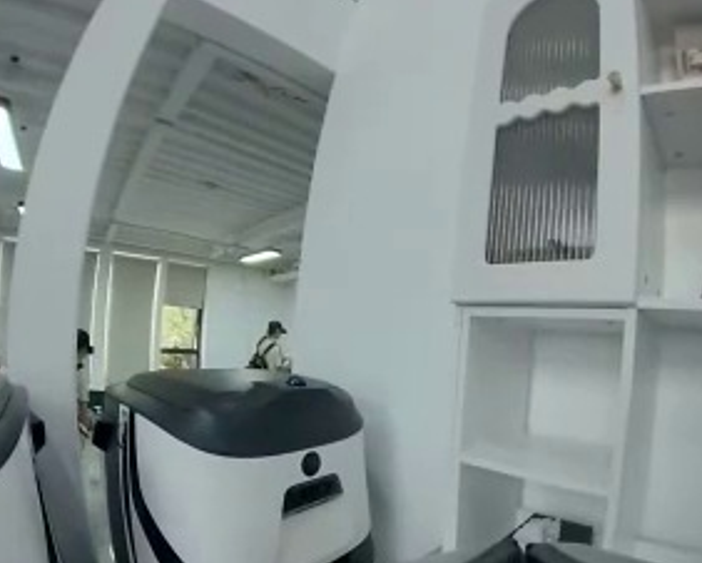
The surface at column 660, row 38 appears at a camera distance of 535 millimetres.
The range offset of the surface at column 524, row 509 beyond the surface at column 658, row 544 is 232 millimetres.
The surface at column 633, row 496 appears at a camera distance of 390 millimetres.
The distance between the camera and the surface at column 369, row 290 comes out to 1216 millimetres.
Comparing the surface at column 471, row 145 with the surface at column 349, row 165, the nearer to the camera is the surface at column 471, row 145.
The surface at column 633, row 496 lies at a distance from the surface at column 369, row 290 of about 945 millimetres.
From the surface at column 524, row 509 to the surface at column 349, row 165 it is 1267 millimetres.
